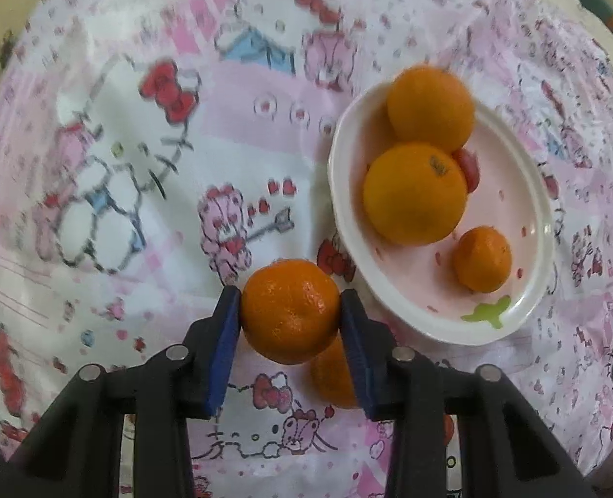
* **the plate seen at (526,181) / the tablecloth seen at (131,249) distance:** 29.4 centimeters
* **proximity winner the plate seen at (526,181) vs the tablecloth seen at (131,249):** The tablecloth
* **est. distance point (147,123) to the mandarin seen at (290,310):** 12.9 centimeters
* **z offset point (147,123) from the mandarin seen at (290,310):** 2.9 centimeters
